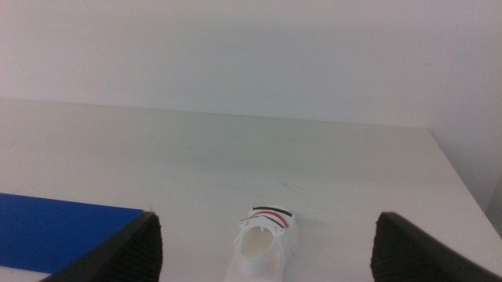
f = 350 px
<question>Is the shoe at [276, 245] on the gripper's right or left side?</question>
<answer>right</answer>
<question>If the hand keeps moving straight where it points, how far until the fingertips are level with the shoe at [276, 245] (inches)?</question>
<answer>~5.9 in</answer>
